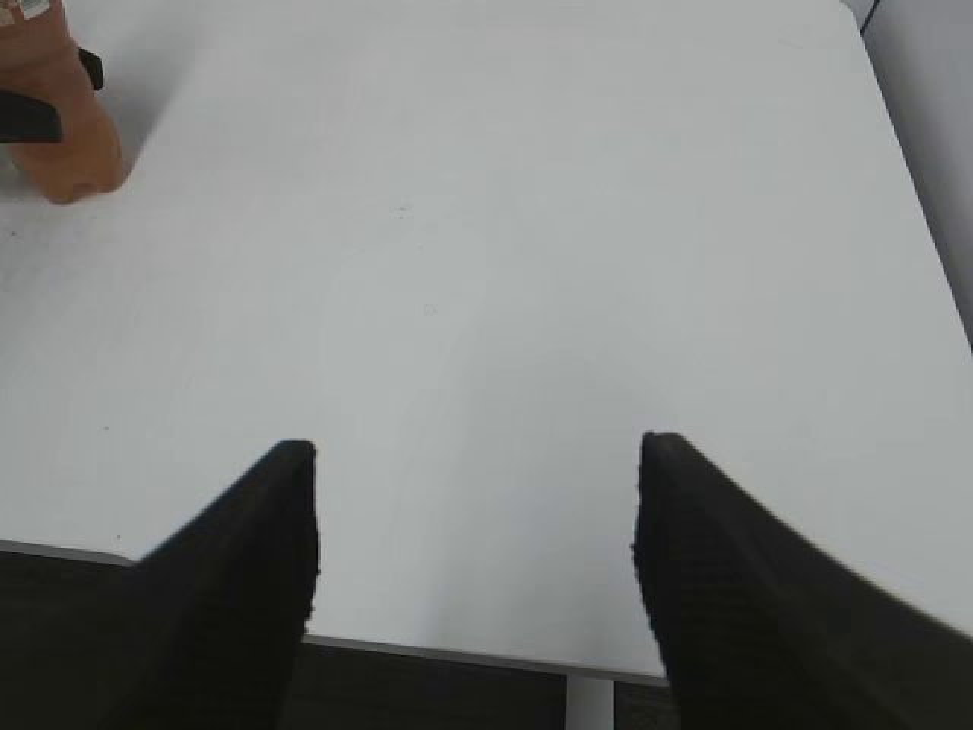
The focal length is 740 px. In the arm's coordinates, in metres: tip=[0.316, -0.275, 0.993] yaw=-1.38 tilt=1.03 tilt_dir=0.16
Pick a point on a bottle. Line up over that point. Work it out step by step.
Bottle: pixel (41, 69)
Spot straight below the gripper: (441, 724)
Error right in the image: about -0.221 m
Error up in the image: about 0.304 m
Image right, in the arm's axes = (cos(yaw), sin(yaw)) = (cos(-1.38), sin(-1.38)) = (0.190, -0.982)
Image up, in the arm's axes = (-sin(yaw), cos(yaw)) = (0.982, 0.190)
Move = error right * image right + error up * image up = -0.221 * (0.190, -0.982) + 0.304 * (0.982, 0.190) = (0.257, 0.275) m
Target = tip + move = (0.316, -0.275) + (0.257, 0.275) = (0.573, 0.000) m
Length of the move = sqrt(0.257^2 + 0.275^2) = 0.376 m
Lined up already (within 0.02 m)? 0.376 >= 0.02, so no
